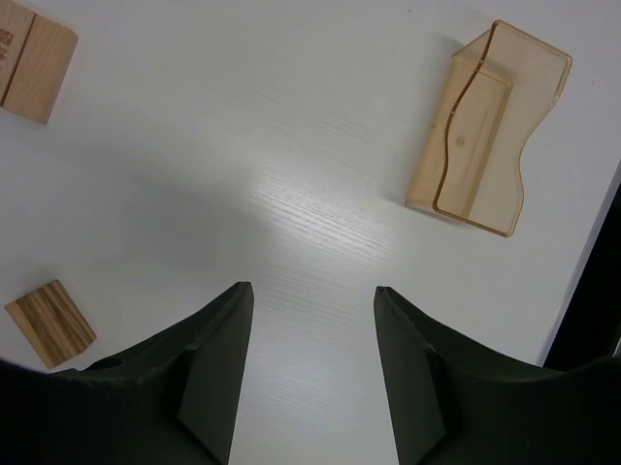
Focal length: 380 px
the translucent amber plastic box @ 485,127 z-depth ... 0.377 m.
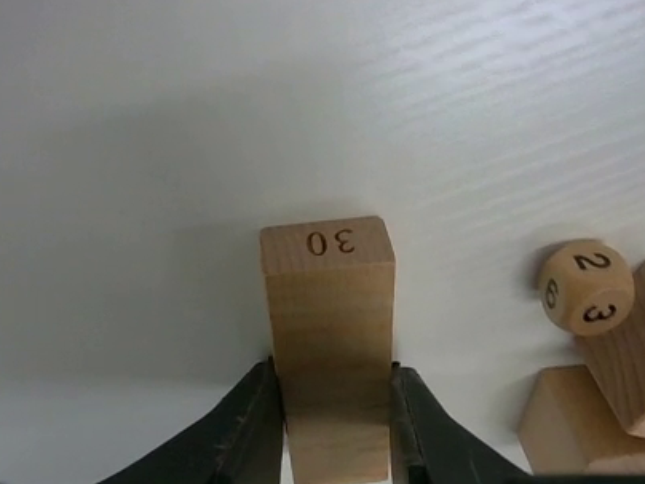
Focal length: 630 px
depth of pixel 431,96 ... 0.110 m.
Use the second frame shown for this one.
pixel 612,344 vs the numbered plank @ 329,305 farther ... Pixel 612,344.
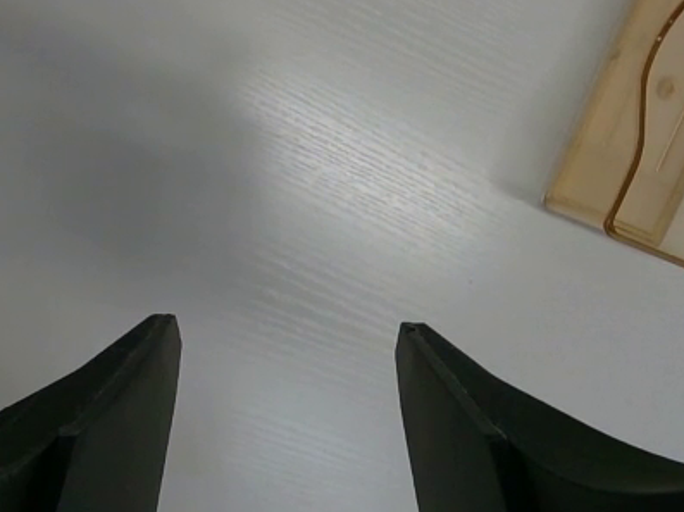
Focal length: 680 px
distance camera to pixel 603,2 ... 0.329 m.
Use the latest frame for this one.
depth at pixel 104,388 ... 0.098 m.
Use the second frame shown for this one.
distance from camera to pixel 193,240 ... 0.123 m.
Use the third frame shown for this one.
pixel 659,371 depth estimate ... 0.381 m.
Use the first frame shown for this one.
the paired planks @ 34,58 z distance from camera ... 0.282 m.
